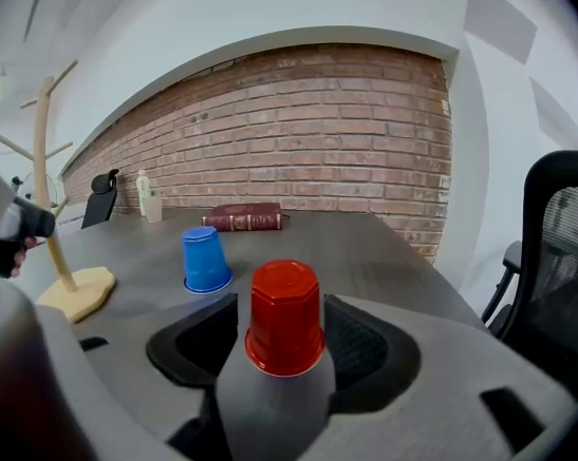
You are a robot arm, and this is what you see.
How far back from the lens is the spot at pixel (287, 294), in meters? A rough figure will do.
0.10 meters
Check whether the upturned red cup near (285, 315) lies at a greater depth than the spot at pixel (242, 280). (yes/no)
no
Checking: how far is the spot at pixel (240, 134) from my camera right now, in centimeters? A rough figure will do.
58 centimeters
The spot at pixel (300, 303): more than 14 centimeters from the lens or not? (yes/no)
no
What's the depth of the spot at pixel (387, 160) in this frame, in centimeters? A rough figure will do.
51 centimeters
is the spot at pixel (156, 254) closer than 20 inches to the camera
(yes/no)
yes
